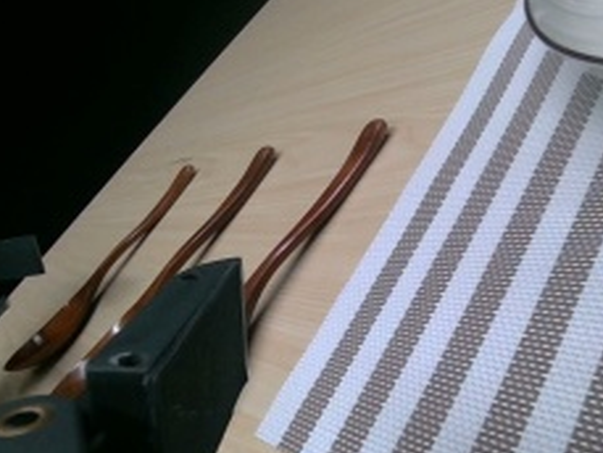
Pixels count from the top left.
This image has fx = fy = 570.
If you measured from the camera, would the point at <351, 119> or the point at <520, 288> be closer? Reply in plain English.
The point at <520, 288>, it seems.
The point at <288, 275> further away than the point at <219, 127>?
no
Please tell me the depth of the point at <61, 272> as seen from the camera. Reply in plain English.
It's about 52 cm away.
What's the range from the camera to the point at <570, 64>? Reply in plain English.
Approximately 21 cm.
